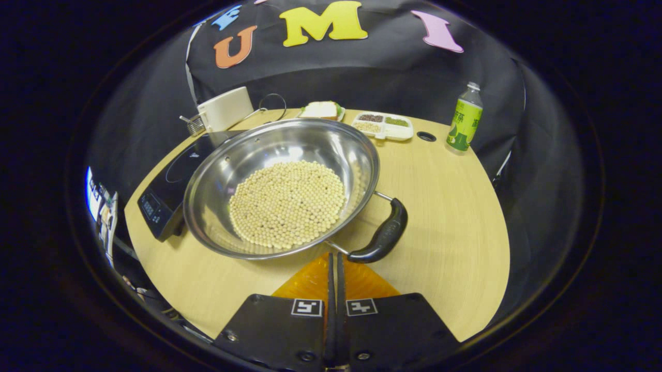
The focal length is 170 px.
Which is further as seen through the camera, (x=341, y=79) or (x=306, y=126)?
(x=341, y=79)

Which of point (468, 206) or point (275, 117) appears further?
point (275, 117)

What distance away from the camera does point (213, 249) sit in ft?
0.400

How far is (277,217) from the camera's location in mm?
218

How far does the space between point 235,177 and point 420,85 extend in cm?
69.9

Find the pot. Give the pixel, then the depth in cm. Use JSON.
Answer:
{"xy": [282, 186], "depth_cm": 25.7}

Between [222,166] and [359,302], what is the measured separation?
306 millimetres

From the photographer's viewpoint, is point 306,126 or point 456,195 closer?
point 456,195

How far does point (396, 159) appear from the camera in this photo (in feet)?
0.999

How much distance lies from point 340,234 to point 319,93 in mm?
659

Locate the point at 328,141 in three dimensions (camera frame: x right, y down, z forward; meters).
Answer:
(-0.007, -0.096, 0.278)

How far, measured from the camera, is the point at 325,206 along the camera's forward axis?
226 mm

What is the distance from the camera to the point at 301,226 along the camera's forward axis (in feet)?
0.680

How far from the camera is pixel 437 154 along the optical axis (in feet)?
1.025

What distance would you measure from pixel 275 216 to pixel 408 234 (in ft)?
0.592

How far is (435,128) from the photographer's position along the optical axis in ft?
1.362

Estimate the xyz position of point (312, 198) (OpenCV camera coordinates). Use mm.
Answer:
(-28, 14, 237)

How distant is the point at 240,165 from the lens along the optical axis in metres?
0.276
